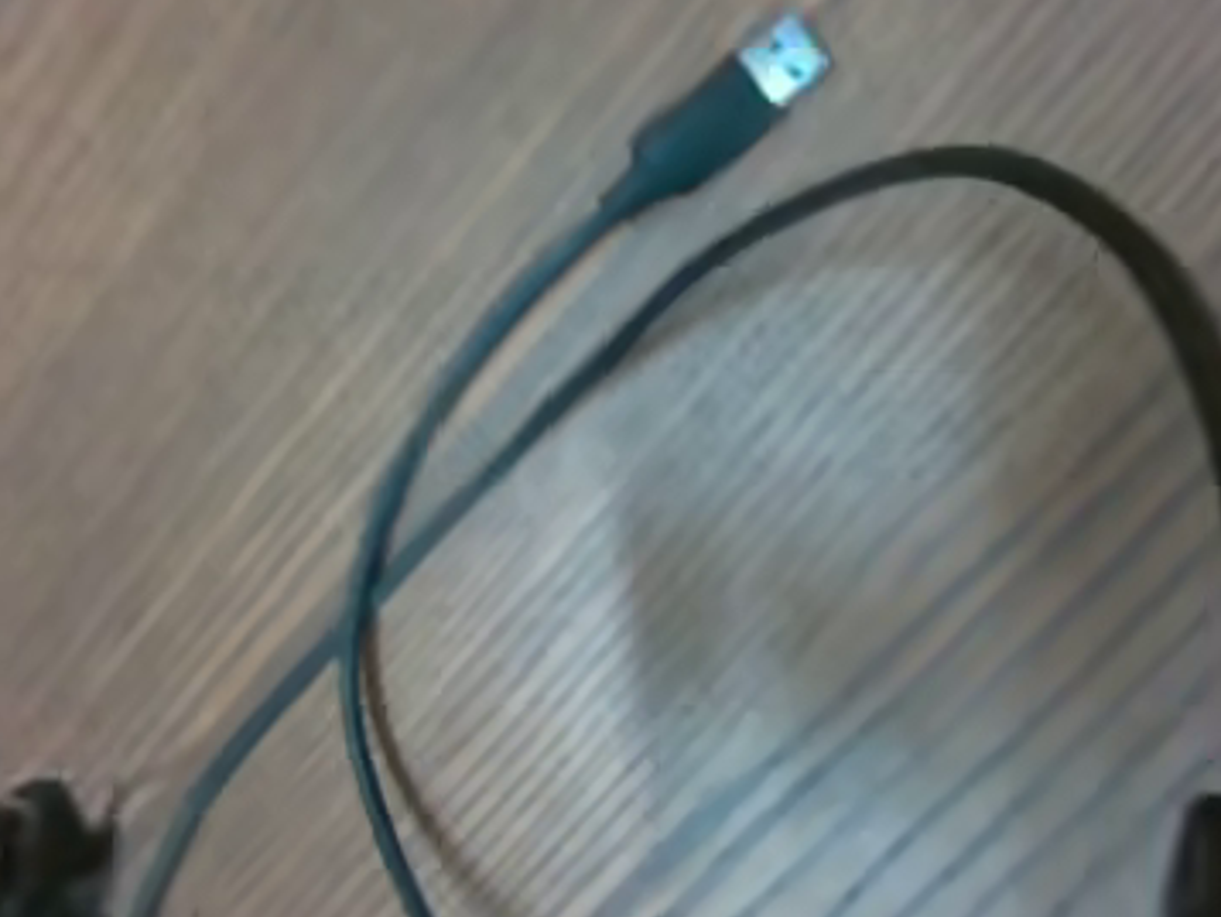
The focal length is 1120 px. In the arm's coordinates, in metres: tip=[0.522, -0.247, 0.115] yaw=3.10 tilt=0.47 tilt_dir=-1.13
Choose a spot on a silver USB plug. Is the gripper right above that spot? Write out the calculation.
Silver USB plug: pixel (771, 70)
Where the gripper would land: (797, 617)
Error right in the picture ≈ -0.006 m
Error up in the picture ≈ 0.103 m
Picture right, in the arm's axes = (cos(yaw), sin(yaw)) = (cos(3.10), sin(3.10)) = (-0.999, 0.042)
Picture up, in the arm's axes = (-sin(yaw), cos(yaw)) = (-0.042, -0.999)
Move = error right * picture right + error up * picture up = -0.006 * (-0.999, 0.042) + 0.103 * (-0.042, -0.999) = (0.002, -0.103) m
Goal = tip + move = (0.522, -0.247) + (0.002, -0.103) = (0.524, -0.350) m
Length of the move = sqrt(0.002^2 + (-0.103)^2) = 0.103 m
Lined up (within 0.02 m)? 0.103 >= 0.02, so no
